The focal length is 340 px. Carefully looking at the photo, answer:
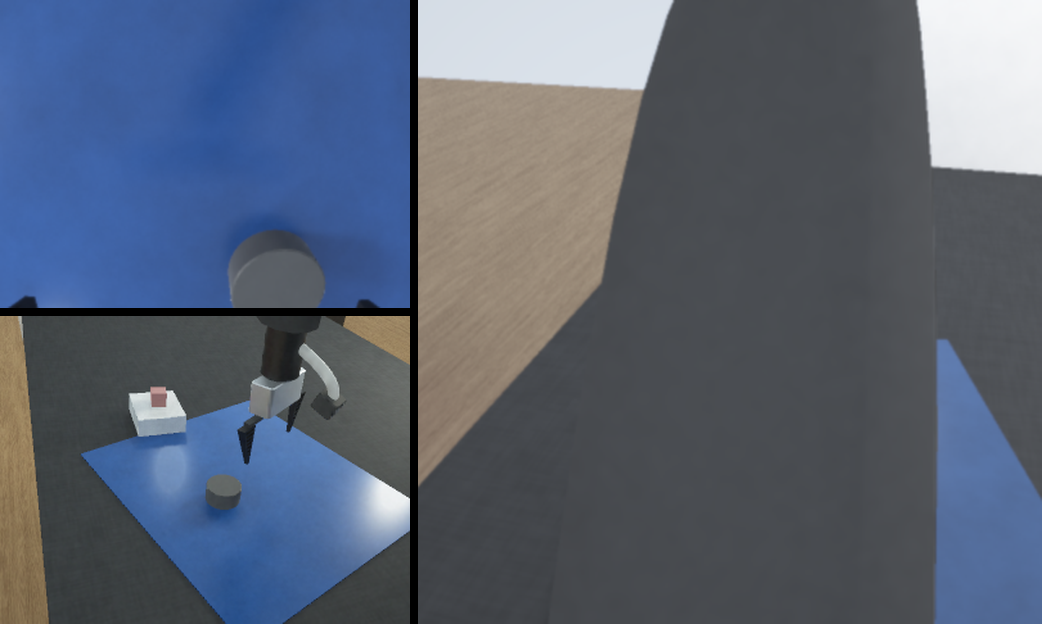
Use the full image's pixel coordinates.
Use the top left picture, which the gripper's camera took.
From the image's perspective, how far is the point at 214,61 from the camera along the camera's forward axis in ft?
0.576

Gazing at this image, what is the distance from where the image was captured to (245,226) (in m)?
0.192

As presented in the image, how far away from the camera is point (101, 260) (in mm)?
196

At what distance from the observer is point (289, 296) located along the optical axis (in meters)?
0.170

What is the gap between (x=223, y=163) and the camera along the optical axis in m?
0.185

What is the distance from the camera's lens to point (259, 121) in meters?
0.181

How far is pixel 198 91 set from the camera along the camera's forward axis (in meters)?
0.178

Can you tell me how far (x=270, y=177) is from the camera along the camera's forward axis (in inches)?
7.35
